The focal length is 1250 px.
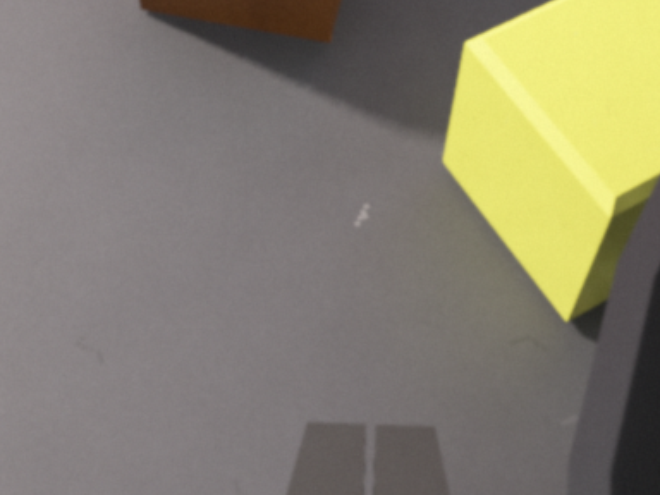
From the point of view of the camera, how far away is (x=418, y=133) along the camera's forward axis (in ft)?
0.596

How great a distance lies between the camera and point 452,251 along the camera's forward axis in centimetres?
17.2

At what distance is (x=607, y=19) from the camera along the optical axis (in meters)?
0.155

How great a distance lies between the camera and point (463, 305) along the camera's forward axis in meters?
0.168

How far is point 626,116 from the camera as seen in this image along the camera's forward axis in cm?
14.8

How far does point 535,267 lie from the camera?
0.545ft

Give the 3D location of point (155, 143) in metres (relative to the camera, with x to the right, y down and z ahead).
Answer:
(-0.025, -0.015, 0.180)

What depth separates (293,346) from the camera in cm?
16.4

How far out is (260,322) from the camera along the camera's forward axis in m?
0.166

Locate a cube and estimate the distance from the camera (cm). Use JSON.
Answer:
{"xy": [580, 122], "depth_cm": 14.7}
